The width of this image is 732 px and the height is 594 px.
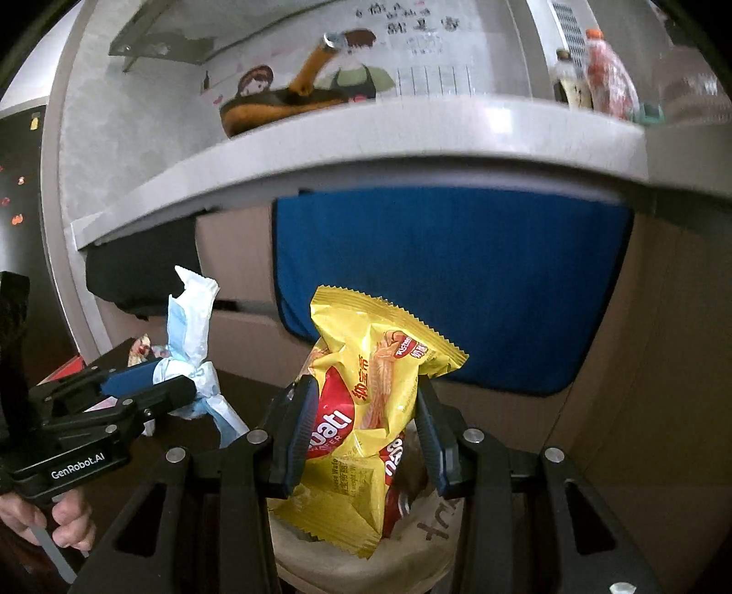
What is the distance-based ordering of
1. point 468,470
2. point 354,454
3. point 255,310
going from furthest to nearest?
point 255,310
point 354,454
point 468,470

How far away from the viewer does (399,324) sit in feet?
0.416

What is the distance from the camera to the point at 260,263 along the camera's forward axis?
0.329 m

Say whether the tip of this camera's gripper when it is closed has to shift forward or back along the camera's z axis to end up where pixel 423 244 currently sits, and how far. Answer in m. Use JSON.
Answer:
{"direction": "forward", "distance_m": 0.120}

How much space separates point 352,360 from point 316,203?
0.666ft

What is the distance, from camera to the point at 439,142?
19.1 cm

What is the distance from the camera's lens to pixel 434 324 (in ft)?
0.909

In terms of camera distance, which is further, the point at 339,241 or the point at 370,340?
the point at 339,241

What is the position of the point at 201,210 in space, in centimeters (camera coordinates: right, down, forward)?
(-23.9, -14.6, 34.4)

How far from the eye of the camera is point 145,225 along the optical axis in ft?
1.310

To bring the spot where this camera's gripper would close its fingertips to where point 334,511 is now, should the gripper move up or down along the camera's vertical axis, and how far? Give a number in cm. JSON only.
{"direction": "down", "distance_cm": 4.0}

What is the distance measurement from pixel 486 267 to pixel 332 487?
216mm

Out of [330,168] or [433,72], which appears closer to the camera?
[330,168]

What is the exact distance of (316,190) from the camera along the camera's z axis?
27.6cm

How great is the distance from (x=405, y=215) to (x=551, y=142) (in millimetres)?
149

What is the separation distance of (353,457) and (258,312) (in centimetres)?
32.0

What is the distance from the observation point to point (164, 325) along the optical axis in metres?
0.486

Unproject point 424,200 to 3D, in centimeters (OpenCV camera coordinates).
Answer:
(5.3, -9.7, 23.3)

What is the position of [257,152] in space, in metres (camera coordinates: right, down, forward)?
(-0.111, -0.162, 0.243)

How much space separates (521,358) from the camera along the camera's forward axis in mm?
257

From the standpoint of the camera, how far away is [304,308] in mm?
321

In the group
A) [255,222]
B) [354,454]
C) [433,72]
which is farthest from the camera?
[433,72]

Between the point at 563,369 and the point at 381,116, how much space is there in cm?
30.4

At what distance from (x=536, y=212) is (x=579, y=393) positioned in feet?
0.714

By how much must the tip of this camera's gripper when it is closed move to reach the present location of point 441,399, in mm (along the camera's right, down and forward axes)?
(91, 72, 191)

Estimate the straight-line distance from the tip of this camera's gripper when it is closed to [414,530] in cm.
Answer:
15.5
